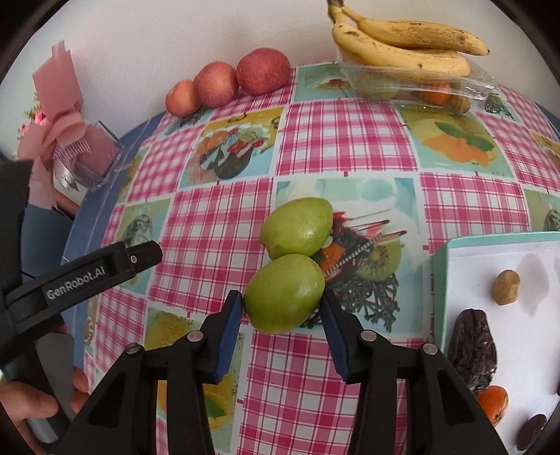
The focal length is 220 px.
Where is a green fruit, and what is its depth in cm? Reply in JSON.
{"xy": [282, 294], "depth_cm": 10.2}
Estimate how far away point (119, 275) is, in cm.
8.8
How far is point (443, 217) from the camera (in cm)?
12.5
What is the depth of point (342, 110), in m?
0.19
